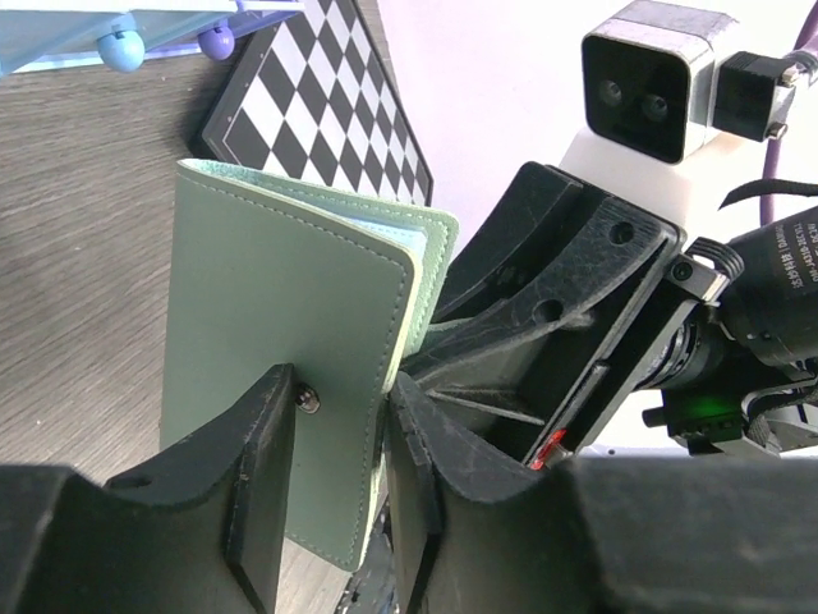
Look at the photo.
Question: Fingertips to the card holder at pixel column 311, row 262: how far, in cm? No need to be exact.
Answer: 4cm

